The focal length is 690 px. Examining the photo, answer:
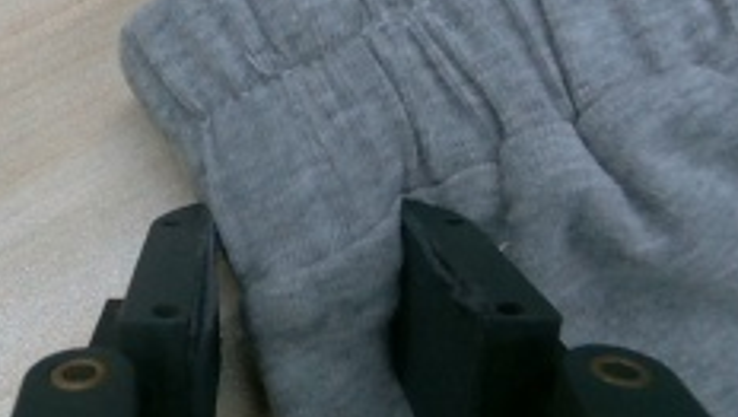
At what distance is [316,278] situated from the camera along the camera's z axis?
85mm

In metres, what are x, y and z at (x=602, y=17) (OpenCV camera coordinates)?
(0.031, -0.026, 0.102)

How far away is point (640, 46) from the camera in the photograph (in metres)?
0.102

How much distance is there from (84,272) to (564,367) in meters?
0.078

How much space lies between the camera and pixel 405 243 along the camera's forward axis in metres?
0.088

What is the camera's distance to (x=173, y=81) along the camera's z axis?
90 mm

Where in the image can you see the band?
(310, 310)

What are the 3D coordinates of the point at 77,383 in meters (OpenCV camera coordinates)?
(-0.026, 0.016, 0.059)

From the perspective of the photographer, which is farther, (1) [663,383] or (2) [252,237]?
(2) [252,237]

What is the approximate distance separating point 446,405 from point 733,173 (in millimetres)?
51

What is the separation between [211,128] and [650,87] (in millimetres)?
59

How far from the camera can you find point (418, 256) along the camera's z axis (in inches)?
3.32

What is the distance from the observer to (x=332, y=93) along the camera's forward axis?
0.091m

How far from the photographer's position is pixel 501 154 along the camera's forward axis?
9.6 cm

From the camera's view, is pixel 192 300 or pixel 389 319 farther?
pixel 389 319

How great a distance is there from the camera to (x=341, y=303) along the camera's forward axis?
0.087m

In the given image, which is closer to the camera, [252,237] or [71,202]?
[252,237]

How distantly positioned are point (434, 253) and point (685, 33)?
5.0 cm
